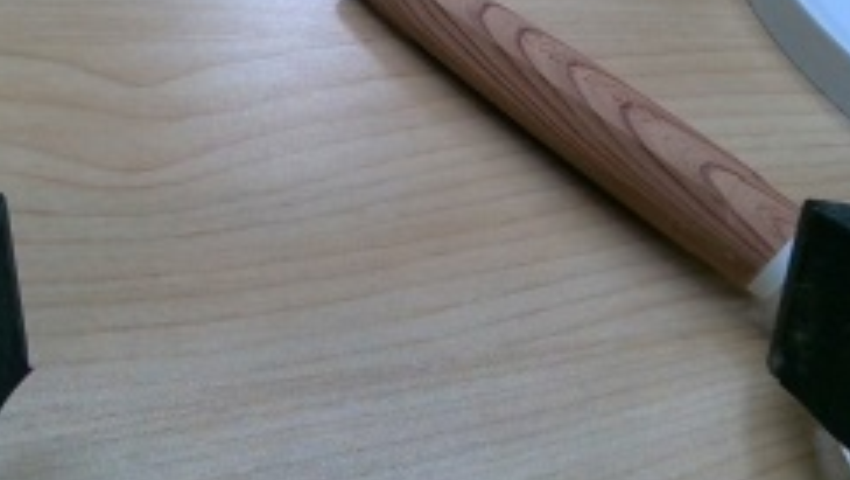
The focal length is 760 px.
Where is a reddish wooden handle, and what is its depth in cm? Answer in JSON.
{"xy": [701, 197], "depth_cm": 14.6}
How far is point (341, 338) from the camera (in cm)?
13.2
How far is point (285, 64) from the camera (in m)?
0.176
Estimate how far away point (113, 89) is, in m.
0.162
